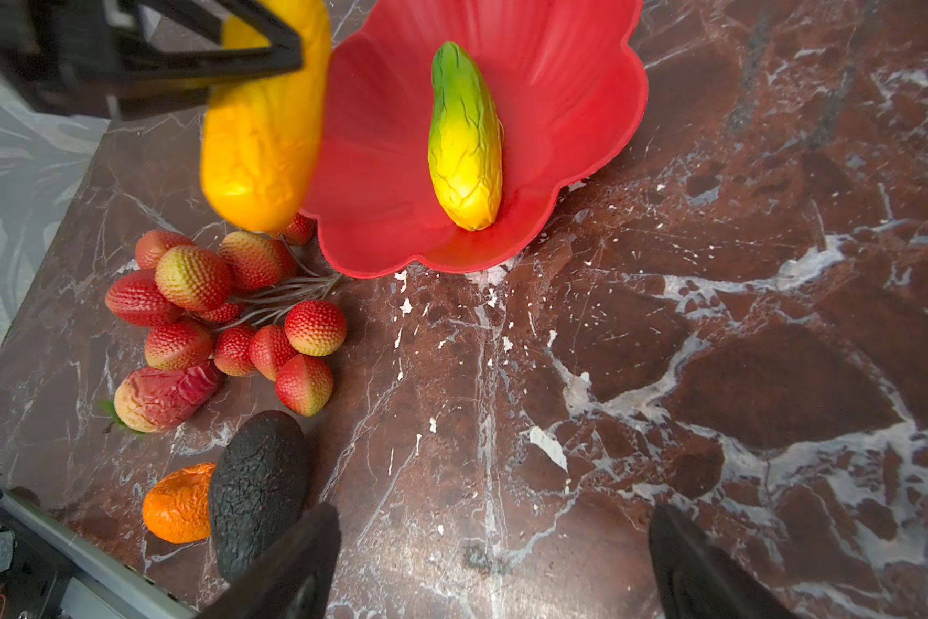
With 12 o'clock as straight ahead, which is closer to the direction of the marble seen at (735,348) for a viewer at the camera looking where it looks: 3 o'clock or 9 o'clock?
3 o'clock.
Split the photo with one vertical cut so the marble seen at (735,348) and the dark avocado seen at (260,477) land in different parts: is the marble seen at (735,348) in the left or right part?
Right.
